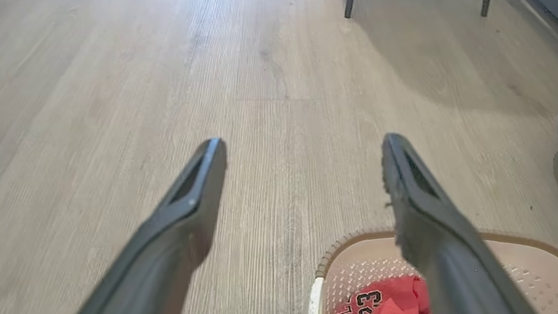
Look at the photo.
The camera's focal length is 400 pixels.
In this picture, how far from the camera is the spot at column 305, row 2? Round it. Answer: ~105 centimeters
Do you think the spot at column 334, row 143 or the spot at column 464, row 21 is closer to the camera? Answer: the spot at column 334, row 143
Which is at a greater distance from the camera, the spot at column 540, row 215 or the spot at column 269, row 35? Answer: the spot at column 269, row 35
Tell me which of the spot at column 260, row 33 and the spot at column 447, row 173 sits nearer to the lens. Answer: the spot at column 447, row 173
